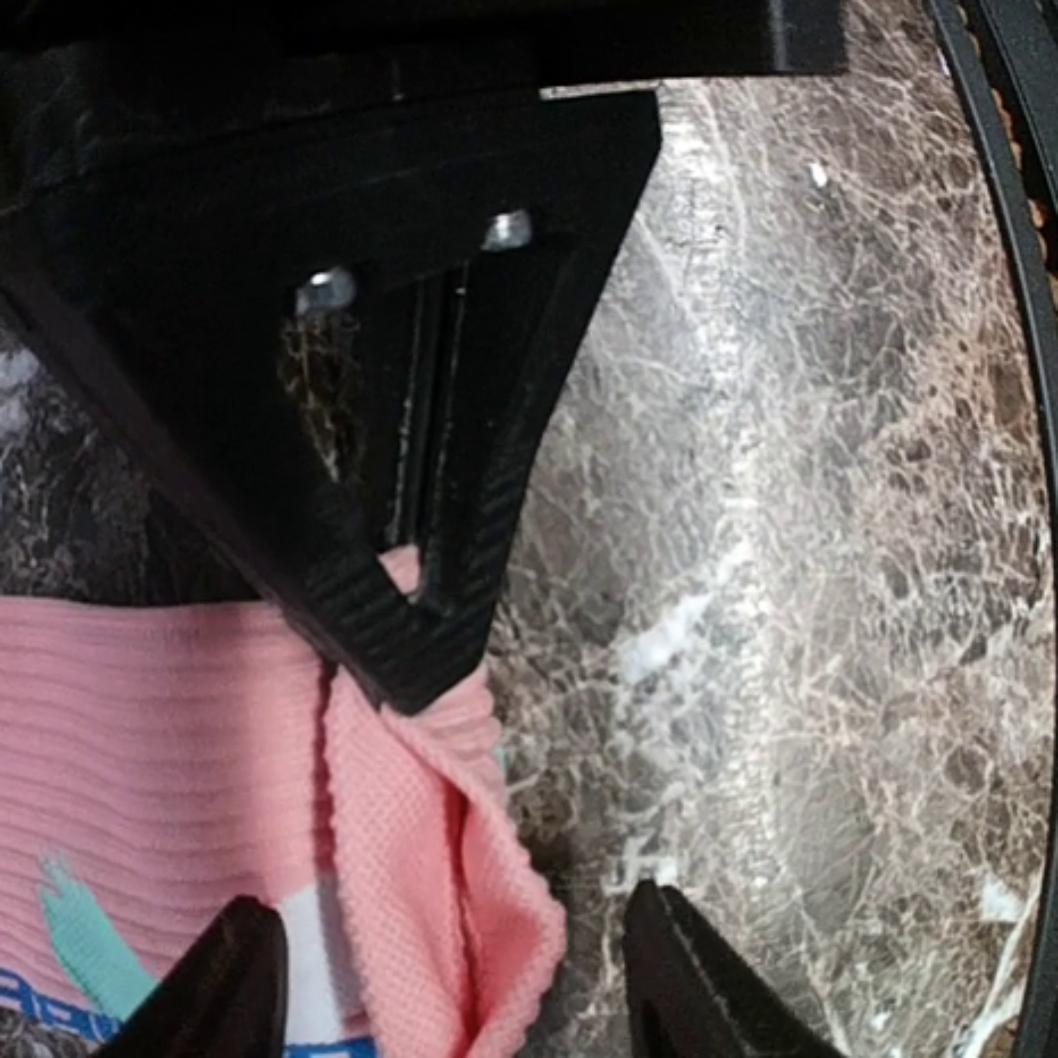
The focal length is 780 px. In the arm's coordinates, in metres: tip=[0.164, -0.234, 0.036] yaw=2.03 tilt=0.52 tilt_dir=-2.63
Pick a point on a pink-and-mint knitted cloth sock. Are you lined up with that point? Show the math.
Pink-and-mint knitted cloth sock: at (1, 798)
Spot straight below the gripper: (459, 902)
Offset right in the image ≈ -0.080 m
Offset up in the image ≈ 0.008 m
Image right, in the arm's axes = (cos(yaw), sin(yaw)) = (cos(2.03), sin(2.03)) = (-0.443, 0.896)
Image up, in the arm's axes = (-sin(yaw), cos(yaw)) = (-0.896, -0.443)
Move = offset right * image right + offset up * image up = -0.080 * (-0.443, 0.896) + 0.008 * (-0.896, -0.443) = (0.028, -0.075) m
Goal = tip + move = (0.164, -0.234) + (0.028, -0.075) = (0.192, -0.309) m
Distance to move = sqrt(0.028^2 + (-0.075)^2) = 0.080 m
Lined up (within 0.02 m)? 0.080 >= 0.02, so no
